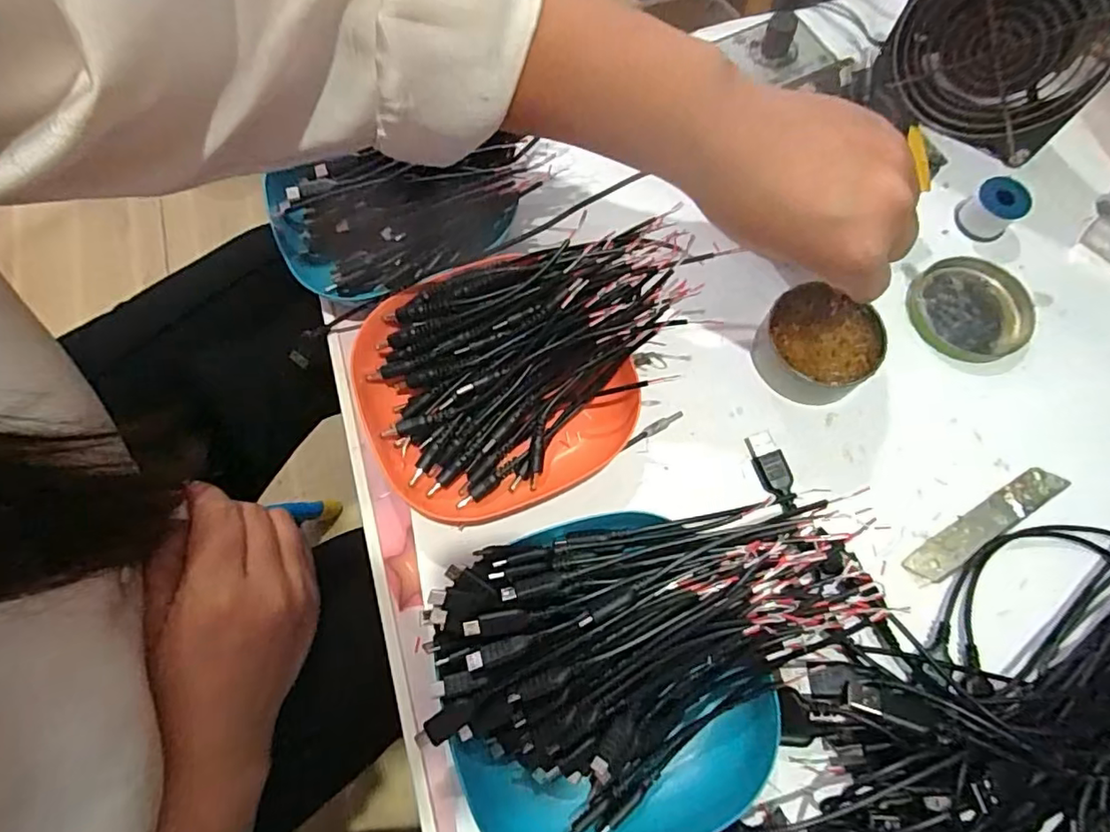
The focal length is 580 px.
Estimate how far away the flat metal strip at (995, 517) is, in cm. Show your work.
Endpoints: (914, 576), (1053, 473)
Actual size ≈ 9.1 cm
Size in pixels = √((1053 - 914)² + (576 - 473)²) = 173 px
Distance from the camera = focal length × actual size / size in pixels = 580 × 9.1 / 173 = 30.5 cm
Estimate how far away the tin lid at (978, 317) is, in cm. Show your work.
Endpoints: (906, 308), (1035, 308)
Actual size ≈ 7.8 cm
Size in pixels = 1035 - 906 = 129 px
Distance from the camera = focal length × actual size / size in pixels = 580 × 7.8 / 129 = 35.1 cm
